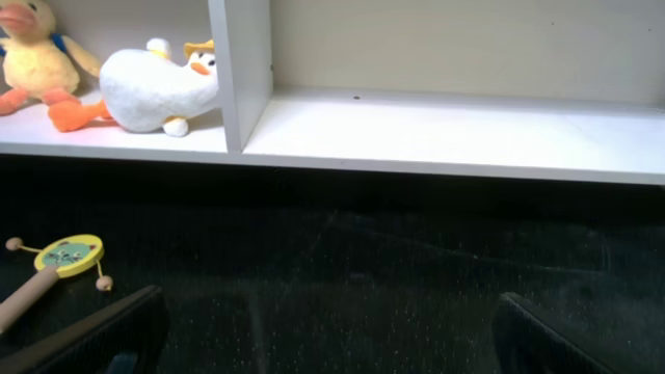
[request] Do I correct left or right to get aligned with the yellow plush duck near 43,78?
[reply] left
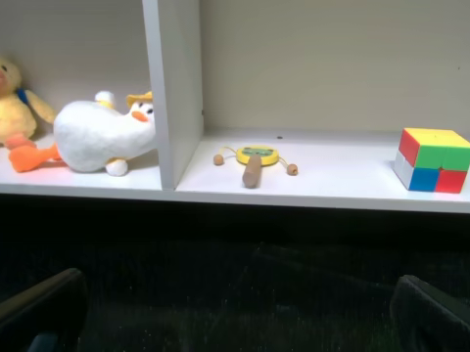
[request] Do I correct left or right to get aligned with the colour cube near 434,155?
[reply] right
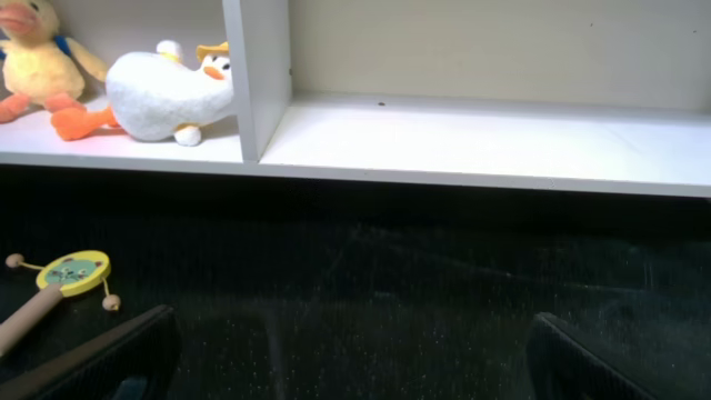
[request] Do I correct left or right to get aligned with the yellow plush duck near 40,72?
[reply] left
